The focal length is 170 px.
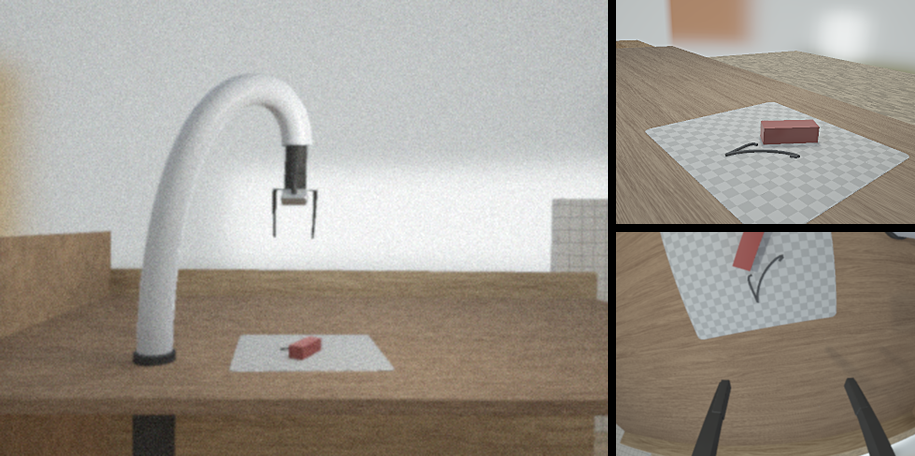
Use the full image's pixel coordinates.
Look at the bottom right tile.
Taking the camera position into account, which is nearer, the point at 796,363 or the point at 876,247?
the point at 876,247

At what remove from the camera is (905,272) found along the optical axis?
0.297 metres

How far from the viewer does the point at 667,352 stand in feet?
1.416

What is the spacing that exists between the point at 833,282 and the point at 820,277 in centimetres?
3.2

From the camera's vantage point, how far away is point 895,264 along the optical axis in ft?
0.954

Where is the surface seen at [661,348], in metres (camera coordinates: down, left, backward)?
(0.014, 0.300, -0.425)

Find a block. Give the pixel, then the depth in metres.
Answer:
(749, 243), 0.262 metres

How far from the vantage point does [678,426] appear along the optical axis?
2.255 ft

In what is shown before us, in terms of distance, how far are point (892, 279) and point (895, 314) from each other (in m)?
0.101

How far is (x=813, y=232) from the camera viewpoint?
0.271 meters

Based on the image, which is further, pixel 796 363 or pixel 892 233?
pixel 796 363

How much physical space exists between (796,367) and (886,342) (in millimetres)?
283

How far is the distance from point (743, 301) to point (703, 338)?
0.461 ft

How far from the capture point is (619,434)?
115.2cm

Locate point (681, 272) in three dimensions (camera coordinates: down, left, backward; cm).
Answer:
(-15.4, 17.9, -31.2)

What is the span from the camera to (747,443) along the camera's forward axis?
0.758m

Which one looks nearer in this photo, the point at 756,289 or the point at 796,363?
the point at 756,289

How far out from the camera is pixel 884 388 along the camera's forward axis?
0.540m
